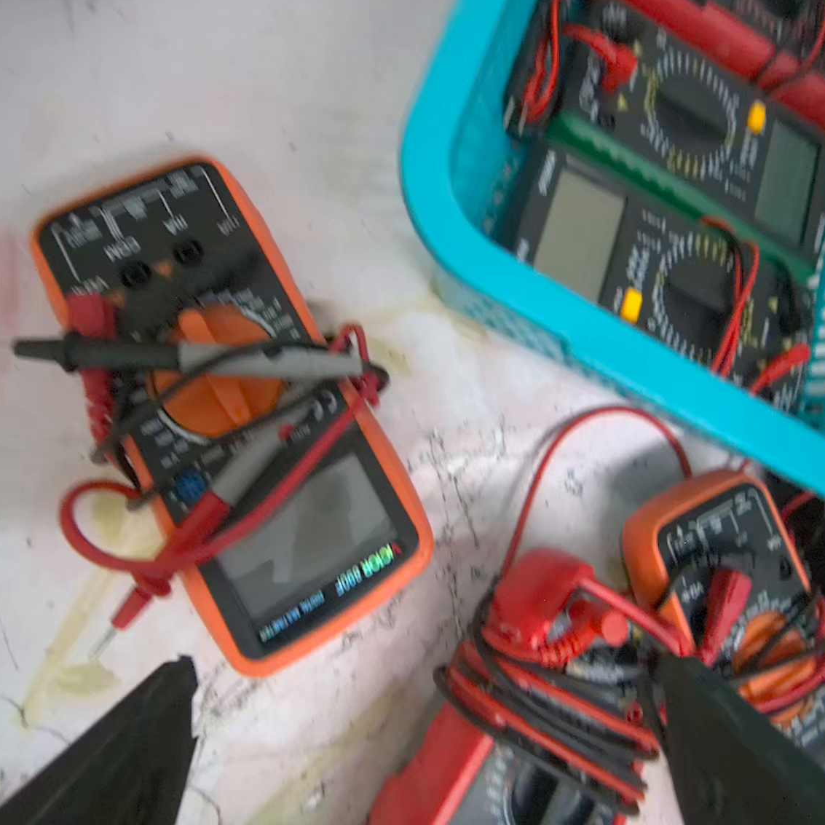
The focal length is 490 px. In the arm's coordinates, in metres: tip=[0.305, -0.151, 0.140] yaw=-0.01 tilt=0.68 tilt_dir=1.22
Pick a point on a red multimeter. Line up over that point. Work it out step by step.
Red multimeter: pixel (495, 781)
Spot straight below the gripper: (369, 605)
Gap right in the picture ≈ 0.043 m
Gap up in the picture ≈ -0.055 m
Picture right, in the arm's axes = (cos(yaw), sin(yaw)) = (cos(-0.01), sin(-0.01)) = (1.000, -0.010)
Picture up, in the arm's axes = (-sin(yaw), cos(yaw)) = (0.010, 1.000)
Move = gap right · picture right + gap up · picture up = 0.043 · (1.000, -0.010) + (-0.055) · (0.010, 1.000) = (0.042, -0.055) m
Goal = tip + move = (0.305, -0.151) + (0.042, -0.055) = (0.347, -0.206) m
Length of the move = √(0.042² + (-0.055)²) = 0.069 m
Already lined up (within 0.02 m)? 0.069 ≥ 0.02, so no
